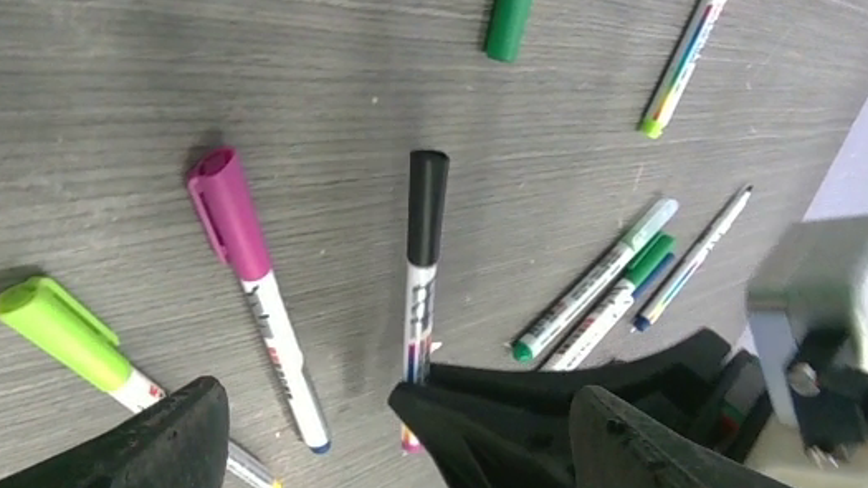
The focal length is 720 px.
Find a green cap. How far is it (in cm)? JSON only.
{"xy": [35, 306], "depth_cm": 16.8}
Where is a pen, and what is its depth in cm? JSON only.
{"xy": [215, 182], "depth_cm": 18.7}
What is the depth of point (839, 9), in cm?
46.6
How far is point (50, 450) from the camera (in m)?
0.205
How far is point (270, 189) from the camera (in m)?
0.213
